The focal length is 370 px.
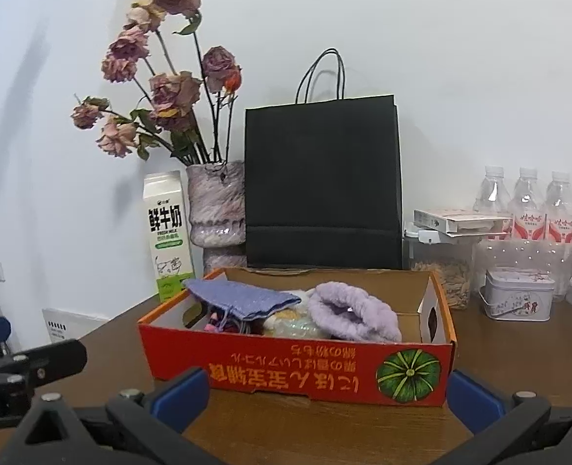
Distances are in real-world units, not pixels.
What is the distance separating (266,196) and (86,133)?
2.126 ft

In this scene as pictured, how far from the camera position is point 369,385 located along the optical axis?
308mm

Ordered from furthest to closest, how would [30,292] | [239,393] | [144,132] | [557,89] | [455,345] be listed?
1. [30,292]
2. [144,132]
3. [557,89]
4. [239,393]
5. [455,345]

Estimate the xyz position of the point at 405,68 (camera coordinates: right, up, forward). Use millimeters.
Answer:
(202, 302, 583)

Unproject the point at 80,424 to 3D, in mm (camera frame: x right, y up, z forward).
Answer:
(-47, -39, 63)

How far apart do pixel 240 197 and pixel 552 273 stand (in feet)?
1.826

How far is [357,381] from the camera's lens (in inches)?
12.22

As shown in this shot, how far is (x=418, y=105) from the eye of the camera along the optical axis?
589 mm

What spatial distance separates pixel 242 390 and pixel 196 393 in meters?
0.267

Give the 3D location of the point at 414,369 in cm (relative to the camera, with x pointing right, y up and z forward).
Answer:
(11.3, -12.0, 29.2)

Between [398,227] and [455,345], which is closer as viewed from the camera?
[455,345]

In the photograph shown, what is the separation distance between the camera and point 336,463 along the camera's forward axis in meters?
0.242

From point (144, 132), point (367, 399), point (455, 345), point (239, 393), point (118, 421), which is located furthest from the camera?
point (144, 132)

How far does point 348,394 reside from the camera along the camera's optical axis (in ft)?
1.039

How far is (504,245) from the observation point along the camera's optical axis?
0.521 m

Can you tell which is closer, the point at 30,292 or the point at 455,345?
the point at 455,345

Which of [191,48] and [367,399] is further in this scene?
[191,48]

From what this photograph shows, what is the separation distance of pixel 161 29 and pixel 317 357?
0.819m

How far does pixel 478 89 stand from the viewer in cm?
54.1

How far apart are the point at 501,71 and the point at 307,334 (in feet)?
1.806

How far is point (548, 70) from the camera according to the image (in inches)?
18.85

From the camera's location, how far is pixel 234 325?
40.5 centimetres

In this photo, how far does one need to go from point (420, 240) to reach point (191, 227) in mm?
403
